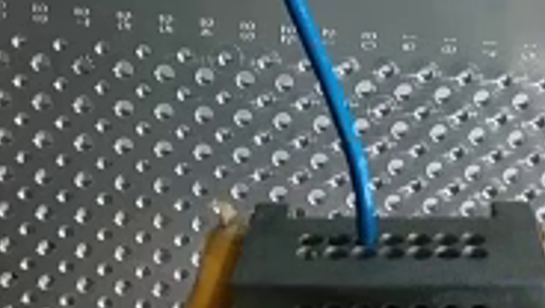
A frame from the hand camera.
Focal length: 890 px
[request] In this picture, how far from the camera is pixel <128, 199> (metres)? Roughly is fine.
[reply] 0.48 m
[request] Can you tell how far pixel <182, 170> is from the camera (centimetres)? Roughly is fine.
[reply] 47 cm
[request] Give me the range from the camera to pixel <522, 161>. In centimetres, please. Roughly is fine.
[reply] 45 cm
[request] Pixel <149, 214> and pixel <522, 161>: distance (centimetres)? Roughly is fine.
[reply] 20 cm
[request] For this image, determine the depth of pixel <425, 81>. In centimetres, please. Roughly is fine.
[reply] 44 cm
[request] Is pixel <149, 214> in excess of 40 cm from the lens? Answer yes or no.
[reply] yes
